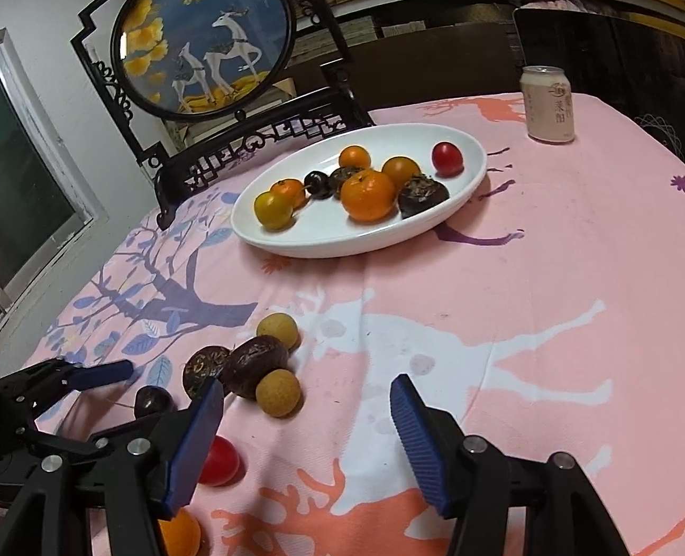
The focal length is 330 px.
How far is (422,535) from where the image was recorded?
99 mm

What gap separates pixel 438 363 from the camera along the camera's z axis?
162 millimetres

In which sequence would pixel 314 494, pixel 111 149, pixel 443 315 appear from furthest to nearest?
pixel 111 149 > pixel 443 315 > pixel 314 494

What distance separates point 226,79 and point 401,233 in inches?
16.70

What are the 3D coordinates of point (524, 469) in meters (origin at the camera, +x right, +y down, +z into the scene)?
(0.053, 0.052, 0.069)

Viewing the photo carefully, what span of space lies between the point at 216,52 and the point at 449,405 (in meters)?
0.55

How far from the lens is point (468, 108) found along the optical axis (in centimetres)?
46.6

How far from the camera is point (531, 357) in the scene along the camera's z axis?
145 mm

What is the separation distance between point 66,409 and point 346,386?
290 mm

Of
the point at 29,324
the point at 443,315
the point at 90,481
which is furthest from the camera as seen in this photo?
the point at 29,324

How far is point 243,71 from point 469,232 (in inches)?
17.01

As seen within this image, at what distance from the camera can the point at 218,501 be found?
5.15 inches

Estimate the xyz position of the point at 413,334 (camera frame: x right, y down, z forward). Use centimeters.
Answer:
(4.1, 3.2, 18.3)

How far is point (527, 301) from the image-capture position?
0.17 meters

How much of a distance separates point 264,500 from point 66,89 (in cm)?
162.2

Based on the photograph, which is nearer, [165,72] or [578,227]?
[578,227]

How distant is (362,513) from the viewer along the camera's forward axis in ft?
0.37

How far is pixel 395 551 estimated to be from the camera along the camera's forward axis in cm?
9.6

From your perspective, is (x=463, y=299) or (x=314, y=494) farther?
(x=463, y=299)

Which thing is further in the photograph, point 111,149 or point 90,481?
point 111,149

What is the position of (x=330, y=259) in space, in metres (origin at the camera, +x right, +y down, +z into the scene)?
(-0.010, -0.015, 0.261)

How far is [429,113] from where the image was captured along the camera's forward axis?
0.48m

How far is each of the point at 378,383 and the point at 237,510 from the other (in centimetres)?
10.0
